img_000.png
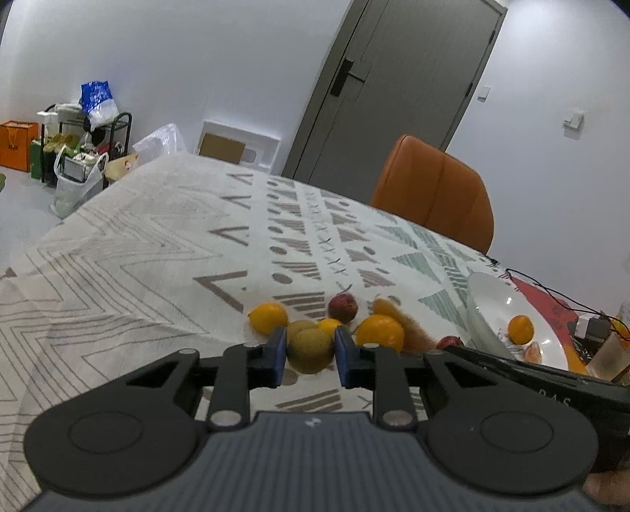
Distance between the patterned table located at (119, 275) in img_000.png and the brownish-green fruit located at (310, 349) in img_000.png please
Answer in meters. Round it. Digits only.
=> 0.17
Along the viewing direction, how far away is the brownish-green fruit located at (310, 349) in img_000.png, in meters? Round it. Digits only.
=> 0.13
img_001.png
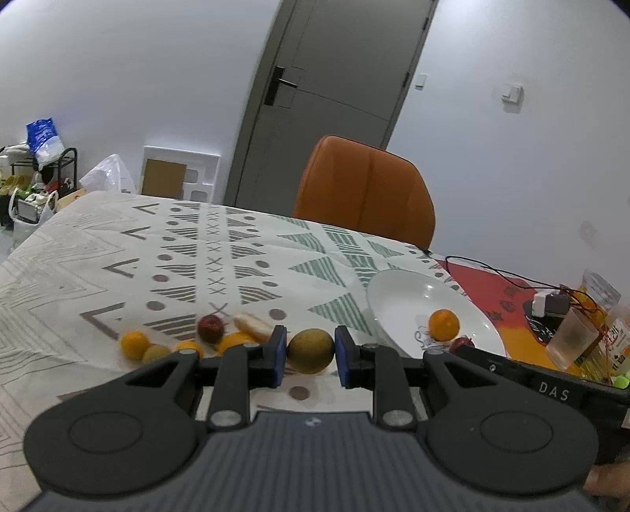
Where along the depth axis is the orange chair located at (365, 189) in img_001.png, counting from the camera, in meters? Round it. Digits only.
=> 0.84
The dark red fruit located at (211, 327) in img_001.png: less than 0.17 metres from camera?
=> No
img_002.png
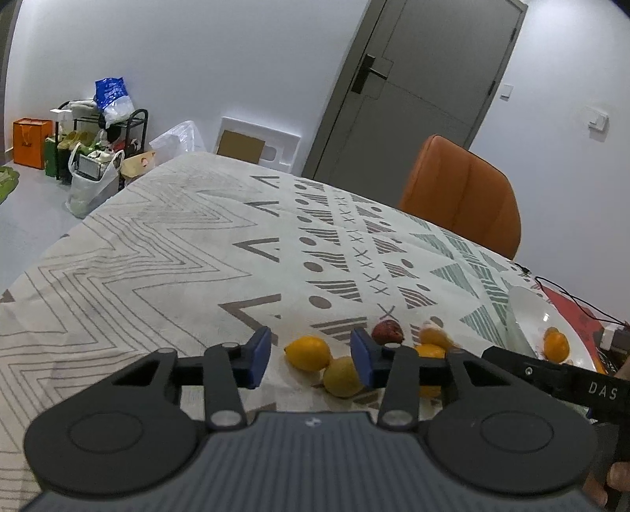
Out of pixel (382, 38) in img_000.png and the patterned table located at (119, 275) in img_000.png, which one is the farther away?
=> pixel (382, 38) in img_000.png
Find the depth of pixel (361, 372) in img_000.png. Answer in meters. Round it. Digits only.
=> 0.10
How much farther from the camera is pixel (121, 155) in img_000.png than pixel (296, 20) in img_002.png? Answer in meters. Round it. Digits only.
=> 0.26
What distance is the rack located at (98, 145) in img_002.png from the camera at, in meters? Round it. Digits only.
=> 1.18
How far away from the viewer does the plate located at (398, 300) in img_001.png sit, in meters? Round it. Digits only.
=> 0.38
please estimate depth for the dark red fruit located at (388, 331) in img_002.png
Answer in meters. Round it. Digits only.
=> 0.21
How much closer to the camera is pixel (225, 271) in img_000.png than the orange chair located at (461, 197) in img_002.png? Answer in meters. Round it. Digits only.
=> 0.51
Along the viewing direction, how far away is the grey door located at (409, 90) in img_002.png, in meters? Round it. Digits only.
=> 1.35
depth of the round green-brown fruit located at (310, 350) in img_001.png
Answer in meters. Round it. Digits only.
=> 0.13
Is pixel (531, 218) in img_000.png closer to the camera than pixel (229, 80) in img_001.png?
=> Yes
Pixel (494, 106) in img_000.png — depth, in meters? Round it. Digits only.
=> 1.22
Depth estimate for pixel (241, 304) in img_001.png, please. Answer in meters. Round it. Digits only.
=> 0.29
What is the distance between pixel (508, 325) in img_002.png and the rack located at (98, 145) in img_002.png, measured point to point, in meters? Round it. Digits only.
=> 1.80
